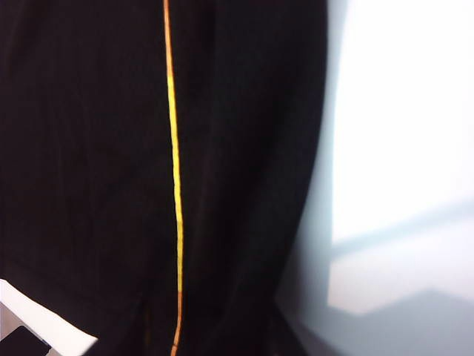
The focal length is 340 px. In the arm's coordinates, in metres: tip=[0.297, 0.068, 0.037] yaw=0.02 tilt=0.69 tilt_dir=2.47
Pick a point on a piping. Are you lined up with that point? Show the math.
Piping: at (176, 186)
Spot straight below the gripper: (241, 286)
Error right in the image ≈ -0.036 m
Error up in the image ≈ 0.028 m
Image right, in the arm's axes = (cos(yaw), sin(yaw)) = (cos(0.02), sin(0.02)) = (1.000, 0.020)
Image up, in the arm's axes = (-sin(yaw), cos(yaw)) = (-0.020, 1.000)
Move = error right × image right + error up × image up = -0.036 × (1.000, 0.020) + 0.028 × (-0.020, 1.000) = (-0.037, 0.027) m
New position = tip + move = (0.297, 0.068) + (-0.037, 0.027) = (0.260, 0.095) m
Distance to move = √((-0.037)² + 0.027²) = 0.046 m
Lined up (within 0.02 m)? 0.046 ≥ 0.02, so no
